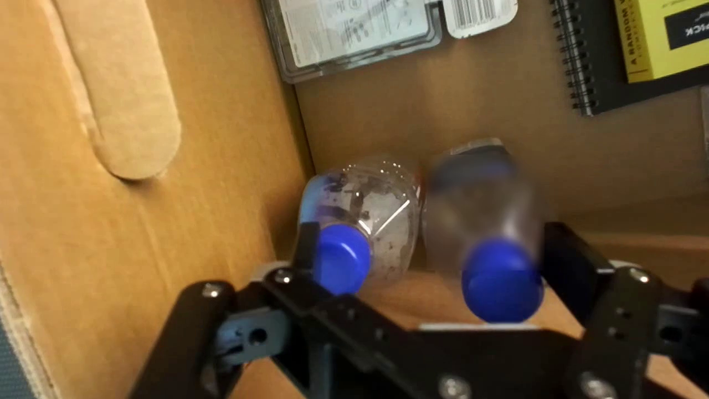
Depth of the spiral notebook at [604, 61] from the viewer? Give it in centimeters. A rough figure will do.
~28 cm.
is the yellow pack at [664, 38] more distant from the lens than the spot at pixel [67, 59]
Yes.
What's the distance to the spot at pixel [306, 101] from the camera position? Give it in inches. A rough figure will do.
~13 in.
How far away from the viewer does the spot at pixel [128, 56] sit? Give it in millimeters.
~137 mm.
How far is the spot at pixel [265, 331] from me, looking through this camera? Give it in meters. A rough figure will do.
~0.11 m.
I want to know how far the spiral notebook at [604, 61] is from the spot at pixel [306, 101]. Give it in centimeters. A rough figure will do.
~22 cm.
